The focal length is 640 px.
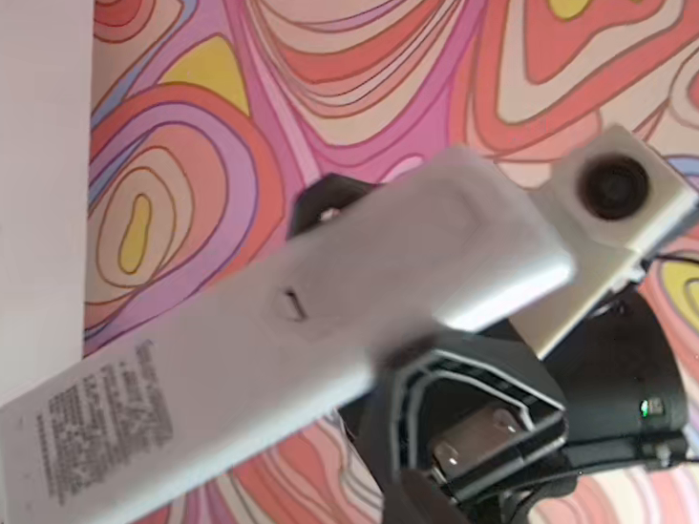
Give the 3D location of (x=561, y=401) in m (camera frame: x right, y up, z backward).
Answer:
(0.064, -0.040, -0.251)

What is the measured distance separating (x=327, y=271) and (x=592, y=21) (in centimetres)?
63.7

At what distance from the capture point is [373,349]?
19.4cm

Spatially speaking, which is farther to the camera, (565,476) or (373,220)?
(565,476)

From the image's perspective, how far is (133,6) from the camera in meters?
0.706

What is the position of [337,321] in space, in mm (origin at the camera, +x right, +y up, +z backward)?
(-6, -15, -195)

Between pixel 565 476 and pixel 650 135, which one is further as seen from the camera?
pixel 650 135

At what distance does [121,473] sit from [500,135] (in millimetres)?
636

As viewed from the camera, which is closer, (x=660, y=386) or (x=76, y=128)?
(x=660, y=386)

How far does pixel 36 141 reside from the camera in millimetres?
535

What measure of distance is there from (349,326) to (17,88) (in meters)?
0.430

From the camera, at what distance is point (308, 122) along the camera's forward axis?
739mm

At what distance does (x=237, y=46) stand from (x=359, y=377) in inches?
23.66

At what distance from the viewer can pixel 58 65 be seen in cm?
56.6

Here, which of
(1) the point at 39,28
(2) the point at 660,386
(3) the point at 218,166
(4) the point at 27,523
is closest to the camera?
(4) the point at 27,523

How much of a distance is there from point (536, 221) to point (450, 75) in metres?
0.571

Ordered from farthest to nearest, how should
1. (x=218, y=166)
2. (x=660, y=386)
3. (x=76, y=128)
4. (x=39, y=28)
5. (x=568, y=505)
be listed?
(x=568, y=505)
(x=218, y=166)
(x=76, y=128)
(x=39, y=28)
(x=660, y=386)

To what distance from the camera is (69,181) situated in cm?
62.4

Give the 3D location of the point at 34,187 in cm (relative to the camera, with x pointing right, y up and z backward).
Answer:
(-28.7, 5.9, -53.9)

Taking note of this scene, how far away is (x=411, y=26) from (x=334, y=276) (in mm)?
585

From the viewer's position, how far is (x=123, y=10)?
0.706m

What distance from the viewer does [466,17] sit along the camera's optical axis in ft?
2.393

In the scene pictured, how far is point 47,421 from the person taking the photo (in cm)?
19.6
